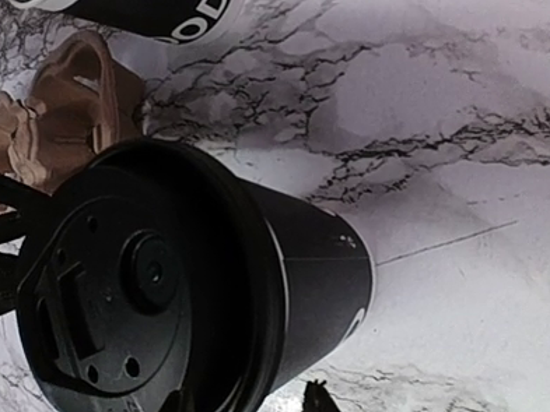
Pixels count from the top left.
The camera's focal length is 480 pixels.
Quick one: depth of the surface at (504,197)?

Roughly 17.6 cm

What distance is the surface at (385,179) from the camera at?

Roughly 20.3 cm

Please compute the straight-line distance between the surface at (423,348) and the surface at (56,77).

Roughly 26.0 cm

